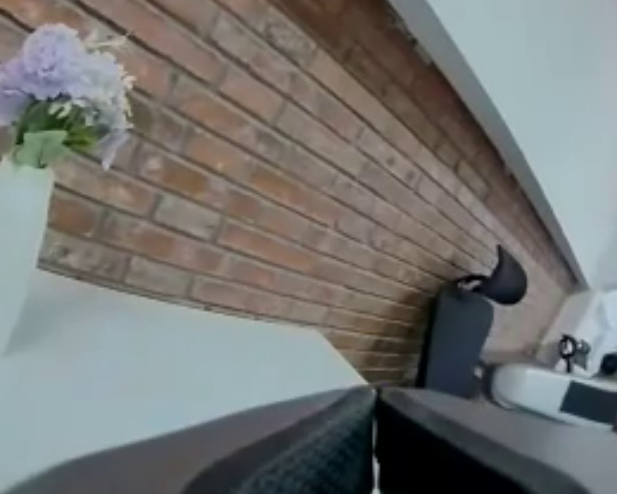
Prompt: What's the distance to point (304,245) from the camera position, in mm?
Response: The depth is 779 mm.

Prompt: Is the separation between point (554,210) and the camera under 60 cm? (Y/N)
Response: N

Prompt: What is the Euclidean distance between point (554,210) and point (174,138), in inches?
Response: approx 51.1 in

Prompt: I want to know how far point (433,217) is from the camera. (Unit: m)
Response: Approximately 0.986 m.

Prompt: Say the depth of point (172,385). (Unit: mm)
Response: Looks like 468 mm.

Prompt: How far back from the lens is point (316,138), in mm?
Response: About 678 mm.

